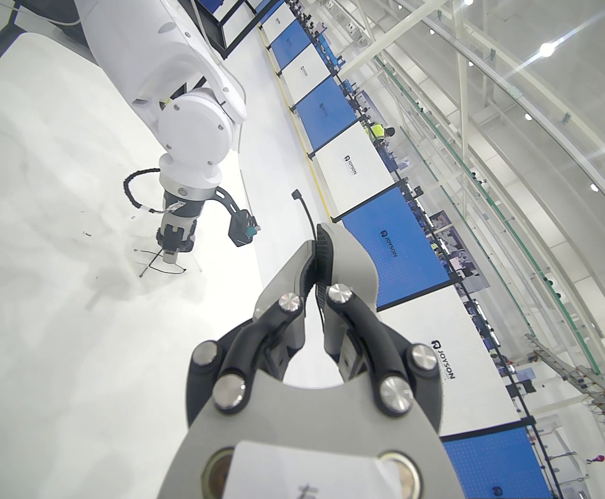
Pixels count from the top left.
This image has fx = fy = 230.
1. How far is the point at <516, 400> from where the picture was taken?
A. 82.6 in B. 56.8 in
A
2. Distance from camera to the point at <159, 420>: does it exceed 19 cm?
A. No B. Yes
B
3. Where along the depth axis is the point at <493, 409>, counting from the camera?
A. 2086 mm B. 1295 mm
A
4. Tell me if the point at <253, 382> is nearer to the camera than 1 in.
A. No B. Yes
A
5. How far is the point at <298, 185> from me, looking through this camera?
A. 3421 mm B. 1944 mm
A
